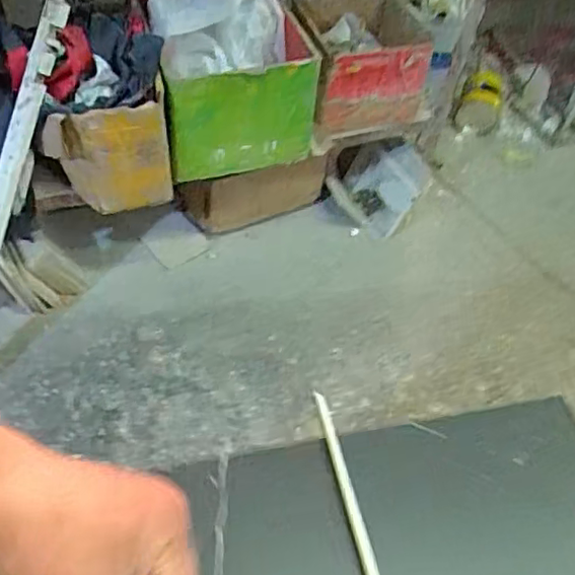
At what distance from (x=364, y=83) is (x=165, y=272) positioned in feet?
2.294

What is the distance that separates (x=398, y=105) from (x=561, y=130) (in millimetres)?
908

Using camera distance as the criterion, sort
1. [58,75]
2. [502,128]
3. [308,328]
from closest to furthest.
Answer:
[58,75], [308,328], [502,128]

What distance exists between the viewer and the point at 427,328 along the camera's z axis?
1612 mm

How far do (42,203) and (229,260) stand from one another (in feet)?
1.702

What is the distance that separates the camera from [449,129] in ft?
7.060

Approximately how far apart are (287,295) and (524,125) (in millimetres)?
1100

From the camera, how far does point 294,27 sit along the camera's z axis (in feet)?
4.451

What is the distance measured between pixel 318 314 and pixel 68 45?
872 millimetres

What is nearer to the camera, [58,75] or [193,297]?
[58,75]

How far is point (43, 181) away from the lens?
1334mm

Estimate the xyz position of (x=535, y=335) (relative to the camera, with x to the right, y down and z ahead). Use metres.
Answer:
(0.650, 0.124, 1.641)

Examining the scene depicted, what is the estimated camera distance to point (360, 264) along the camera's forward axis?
5.763 feet

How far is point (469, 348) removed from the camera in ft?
5.136

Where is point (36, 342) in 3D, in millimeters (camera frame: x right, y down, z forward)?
(-602, 131, 1500)

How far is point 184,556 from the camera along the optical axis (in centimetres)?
29.5

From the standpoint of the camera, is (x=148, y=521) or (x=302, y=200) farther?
(x=302, y=200)

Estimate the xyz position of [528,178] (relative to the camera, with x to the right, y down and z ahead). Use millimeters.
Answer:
(786, -354, 2028)

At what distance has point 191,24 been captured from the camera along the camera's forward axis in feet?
4.139

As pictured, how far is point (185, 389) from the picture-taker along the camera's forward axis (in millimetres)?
1446

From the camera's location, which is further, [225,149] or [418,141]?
[418,141]

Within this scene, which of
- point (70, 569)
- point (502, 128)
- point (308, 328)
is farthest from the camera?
point (502, 128)

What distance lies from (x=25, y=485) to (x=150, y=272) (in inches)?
55.46
